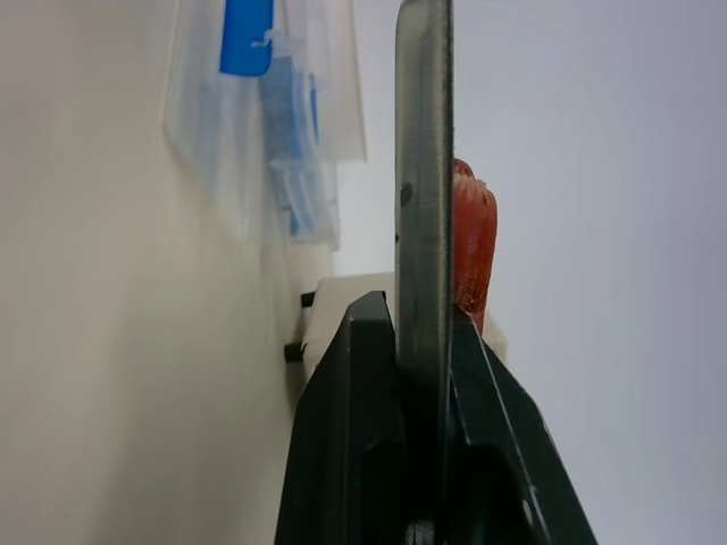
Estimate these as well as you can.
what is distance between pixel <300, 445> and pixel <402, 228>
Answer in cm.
Somewhere around 3.2 centimetres.
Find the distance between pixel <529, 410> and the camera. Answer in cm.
The depth is 6.5 centimetres.
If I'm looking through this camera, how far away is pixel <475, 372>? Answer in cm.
The depth is 6.8 centimetres.
